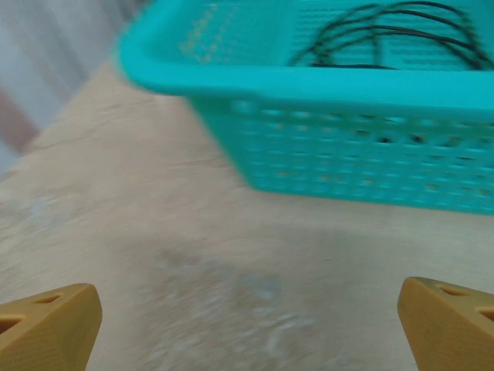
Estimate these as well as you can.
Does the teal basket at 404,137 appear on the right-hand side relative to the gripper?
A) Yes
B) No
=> A) Yes
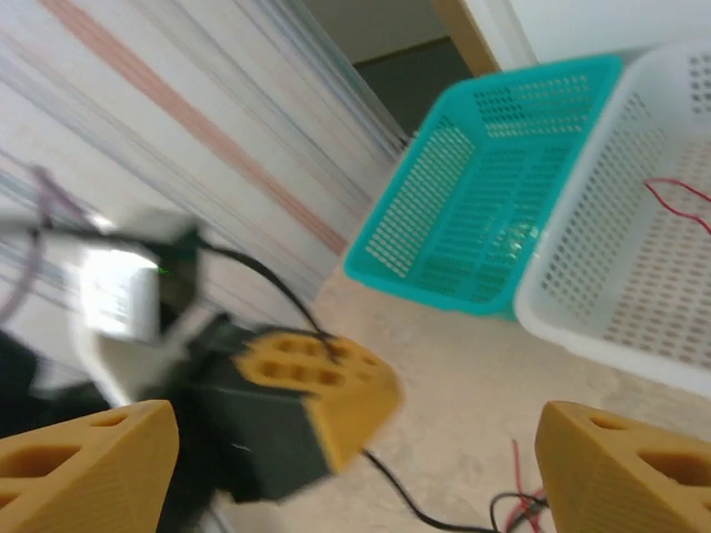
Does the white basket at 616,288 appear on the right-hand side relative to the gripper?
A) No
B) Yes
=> B) Yes
